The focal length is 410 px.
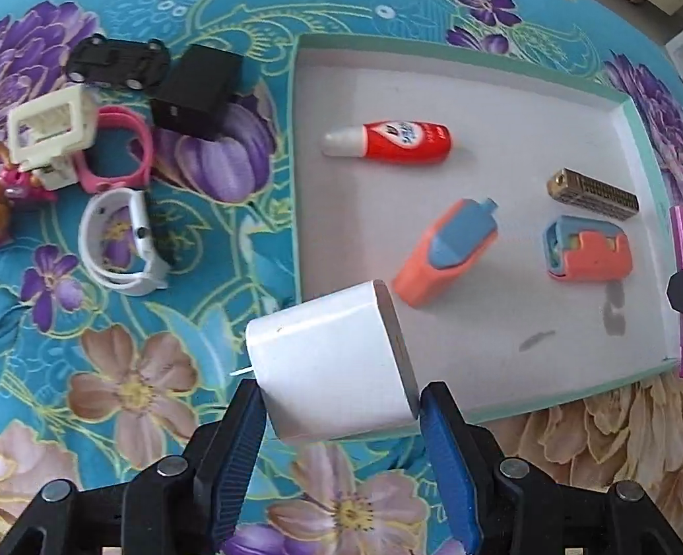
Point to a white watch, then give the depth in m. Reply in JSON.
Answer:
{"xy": [123, 240], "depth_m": 0.202}

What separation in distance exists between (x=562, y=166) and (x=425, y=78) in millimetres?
121

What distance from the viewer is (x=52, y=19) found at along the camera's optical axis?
214 mm

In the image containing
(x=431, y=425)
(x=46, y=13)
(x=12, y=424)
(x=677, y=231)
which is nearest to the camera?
(x=431, y=425)

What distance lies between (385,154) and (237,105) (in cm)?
9.9

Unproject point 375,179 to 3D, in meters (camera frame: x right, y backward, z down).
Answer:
(0.020, -0.232, -0.057)

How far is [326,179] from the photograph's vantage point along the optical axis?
226mm

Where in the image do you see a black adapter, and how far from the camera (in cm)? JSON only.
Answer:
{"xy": [199, 92], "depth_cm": 20.0}

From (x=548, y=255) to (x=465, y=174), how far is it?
75 millimetres

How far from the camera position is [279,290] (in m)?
0.211

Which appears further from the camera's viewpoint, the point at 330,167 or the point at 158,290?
the point at 330,167

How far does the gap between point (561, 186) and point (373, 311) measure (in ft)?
0.660

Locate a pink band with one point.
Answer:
(120, 148)

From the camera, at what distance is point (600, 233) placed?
0.760 feet

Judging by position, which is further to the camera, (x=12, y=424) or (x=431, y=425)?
(x=12, y=424)

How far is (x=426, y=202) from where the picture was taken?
23.4 cm

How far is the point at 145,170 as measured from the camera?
0.200 metres

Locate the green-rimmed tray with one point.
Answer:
(301, 160)

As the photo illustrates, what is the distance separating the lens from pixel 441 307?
0.222m

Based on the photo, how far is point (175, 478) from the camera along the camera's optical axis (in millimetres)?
66

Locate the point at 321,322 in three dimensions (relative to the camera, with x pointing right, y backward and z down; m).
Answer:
(-0.006, -0.113, 0.013)

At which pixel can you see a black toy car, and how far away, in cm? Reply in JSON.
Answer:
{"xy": [120, 62], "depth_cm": 19.9}

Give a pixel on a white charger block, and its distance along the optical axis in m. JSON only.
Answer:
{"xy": [331, 359], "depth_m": 0.111}
